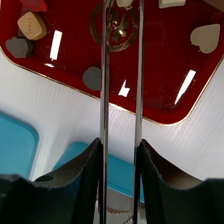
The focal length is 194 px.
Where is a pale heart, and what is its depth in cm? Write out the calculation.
Location: (205, 37)
Endpoints: (190, 38), (218, 38)
Size in pixels = 218 − 190 = 28 px
Real size ≈ 2.8 cm
Depth = focal length × real size / size in pixels = 194 × 2.8 / 28 = 19.4 cm
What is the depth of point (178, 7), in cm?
20.0
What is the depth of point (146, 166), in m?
0.090
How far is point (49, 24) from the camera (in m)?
0.222
